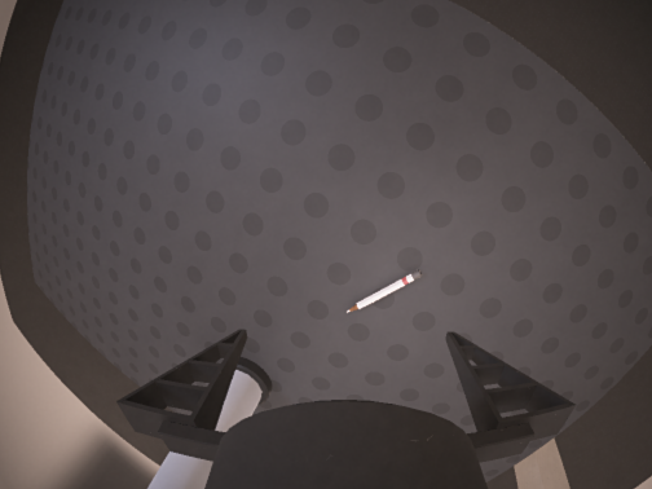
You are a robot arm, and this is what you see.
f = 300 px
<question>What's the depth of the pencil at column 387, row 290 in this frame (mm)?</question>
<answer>323</answer>
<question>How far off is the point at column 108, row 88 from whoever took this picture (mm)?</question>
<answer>337</answer>
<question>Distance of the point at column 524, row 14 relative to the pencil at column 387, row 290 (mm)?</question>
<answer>1233</answer>
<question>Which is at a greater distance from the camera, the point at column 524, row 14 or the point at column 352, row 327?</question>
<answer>point at column 524, row 14</answer>
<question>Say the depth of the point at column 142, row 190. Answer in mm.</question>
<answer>374</answer>
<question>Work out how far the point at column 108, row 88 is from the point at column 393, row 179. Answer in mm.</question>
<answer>438</answer>
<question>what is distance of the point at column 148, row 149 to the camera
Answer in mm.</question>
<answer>350</answer>
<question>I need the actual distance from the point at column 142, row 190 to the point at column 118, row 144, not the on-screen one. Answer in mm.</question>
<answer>87</answer>
